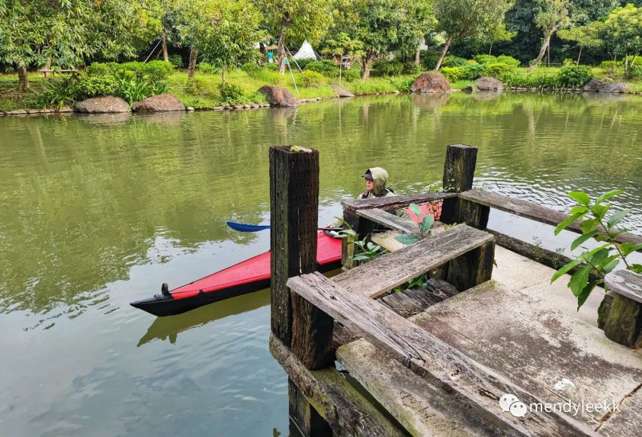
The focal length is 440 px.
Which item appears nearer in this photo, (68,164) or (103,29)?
(68,164)

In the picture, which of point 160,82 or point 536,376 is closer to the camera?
point 536,376

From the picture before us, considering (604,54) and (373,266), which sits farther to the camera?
(604,54)

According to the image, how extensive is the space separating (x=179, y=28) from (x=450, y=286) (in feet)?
77.8

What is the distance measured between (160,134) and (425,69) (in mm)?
27121

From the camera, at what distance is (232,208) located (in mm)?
7805

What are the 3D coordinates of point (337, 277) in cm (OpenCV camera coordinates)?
(10, 36, 271)

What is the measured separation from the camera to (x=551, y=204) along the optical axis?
7.94 meters

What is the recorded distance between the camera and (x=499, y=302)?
3041 millimetres

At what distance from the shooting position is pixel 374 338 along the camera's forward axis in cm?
200

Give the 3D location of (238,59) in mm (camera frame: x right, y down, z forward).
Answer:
(-3971, -7628, 21156)

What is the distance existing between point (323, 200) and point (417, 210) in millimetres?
4790

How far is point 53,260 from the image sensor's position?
571 cm

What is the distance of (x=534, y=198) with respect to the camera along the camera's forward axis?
27.0 ft

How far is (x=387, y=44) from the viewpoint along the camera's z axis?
93.6ft

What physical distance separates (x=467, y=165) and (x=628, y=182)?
7024mm

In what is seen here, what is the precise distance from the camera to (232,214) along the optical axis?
7.51 metres

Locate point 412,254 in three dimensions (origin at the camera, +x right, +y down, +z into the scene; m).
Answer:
(0.58, 0.23, 2.81)

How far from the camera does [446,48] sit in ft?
110

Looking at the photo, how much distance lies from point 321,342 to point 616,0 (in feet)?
146

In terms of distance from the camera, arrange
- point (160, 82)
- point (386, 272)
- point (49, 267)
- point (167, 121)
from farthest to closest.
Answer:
point (160, 82)
point (167, 121)
point (49, 267)
point (386, 272)

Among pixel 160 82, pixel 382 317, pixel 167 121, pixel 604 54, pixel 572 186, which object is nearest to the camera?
pixel 382 317

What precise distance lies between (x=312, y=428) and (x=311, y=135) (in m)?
12.3
